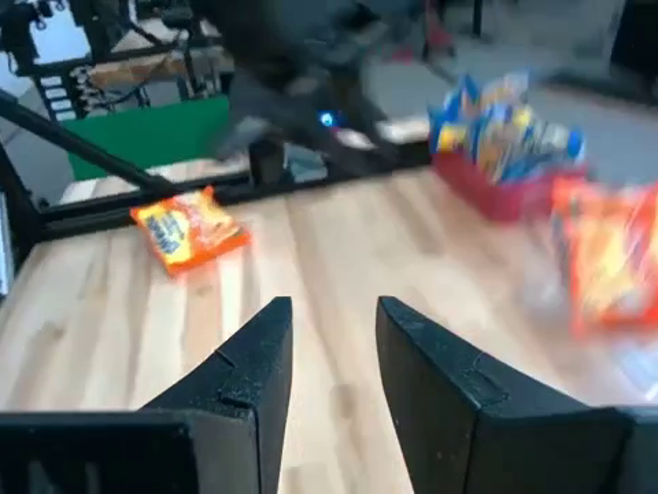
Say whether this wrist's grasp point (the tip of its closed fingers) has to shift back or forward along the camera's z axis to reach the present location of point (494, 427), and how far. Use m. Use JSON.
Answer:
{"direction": "back", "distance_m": 0.053}

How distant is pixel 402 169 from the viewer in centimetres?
69.2

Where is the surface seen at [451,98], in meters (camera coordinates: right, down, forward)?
(0.165, -0.201, 0.614)

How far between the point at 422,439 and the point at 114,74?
1799 millimetres

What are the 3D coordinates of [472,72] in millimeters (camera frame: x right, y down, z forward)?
(1113, -1365, 3545)

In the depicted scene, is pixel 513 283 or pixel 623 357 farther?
pixel 513 283

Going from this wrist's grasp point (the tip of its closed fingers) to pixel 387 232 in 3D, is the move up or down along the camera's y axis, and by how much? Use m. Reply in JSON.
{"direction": "up", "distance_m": 0.036}

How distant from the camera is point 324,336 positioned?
0.440m

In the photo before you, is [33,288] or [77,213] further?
[77,213]

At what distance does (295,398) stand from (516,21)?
512.8 centimetres

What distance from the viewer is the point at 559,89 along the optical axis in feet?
10.129

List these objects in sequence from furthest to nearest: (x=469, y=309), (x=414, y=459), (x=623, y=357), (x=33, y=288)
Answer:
1. (x=33, y=288)
2. (x=469, y=309)
3. (x=623, y=357)
4. (x=414, y=459)

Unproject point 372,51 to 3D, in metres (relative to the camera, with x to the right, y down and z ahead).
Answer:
(0.030, -0.139, 0.320)

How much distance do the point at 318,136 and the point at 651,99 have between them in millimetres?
3274

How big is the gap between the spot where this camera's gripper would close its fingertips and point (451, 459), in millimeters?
46

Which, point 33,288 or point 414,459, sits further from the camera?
point 33,288

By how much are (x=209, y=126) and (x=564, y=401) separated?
1.688 metres

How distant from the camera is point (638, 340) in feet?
1.336

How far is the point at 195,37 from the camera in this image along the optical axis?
1529mm

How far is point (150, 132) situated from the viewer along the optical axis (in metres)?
1.591

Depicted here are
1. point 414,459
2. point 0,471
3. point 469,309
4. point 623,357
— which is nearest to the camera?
point 0,471

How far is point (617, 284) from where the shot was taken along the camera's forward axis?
404 mm

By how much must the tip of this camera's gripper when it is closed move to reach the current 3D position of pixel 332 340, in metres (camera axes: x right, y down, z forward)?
(-0.001, 0.073, 0.326)

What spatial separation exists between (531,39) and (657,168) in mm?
2361

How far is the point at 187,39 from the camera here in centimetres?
152.1

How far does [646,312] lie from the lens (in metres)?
0.407

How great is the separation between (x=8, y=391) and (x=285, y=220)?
14.46 inches
